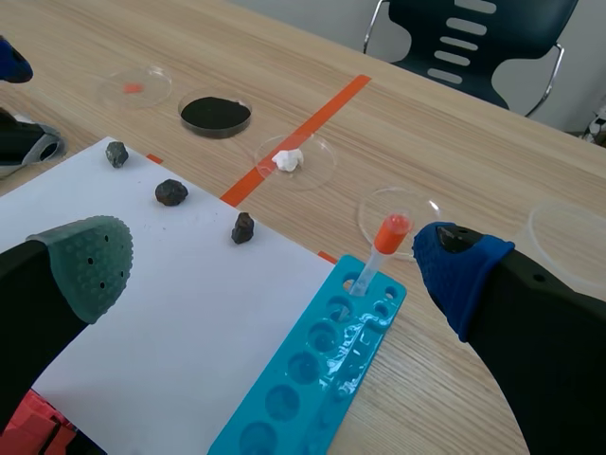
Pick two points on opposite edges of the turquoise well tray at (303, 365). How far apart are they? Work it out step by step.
Actual size ≈ 5.2 cm
Edge pixels: (277, 350), (351, 402)
Size in pixels = √((351 - 277)² + (402 - 350)²) = 90 px
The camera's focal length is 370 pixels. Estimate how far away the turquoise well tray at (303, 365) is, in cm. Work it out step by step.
Distance = focal length × actual size / size in pixels = 370 × 5.2 / 90 = 21.4 cm
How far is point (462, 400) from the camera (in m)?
0.278
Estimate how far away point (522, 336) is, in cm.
7.8
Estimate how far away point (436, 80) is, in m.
1.186
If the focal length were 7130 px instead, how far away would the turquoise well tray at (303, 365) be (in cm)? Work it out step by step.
Distance = focal length × actual size / size in pixels = 7130 × 5.2 / 90 = 412.0 cm
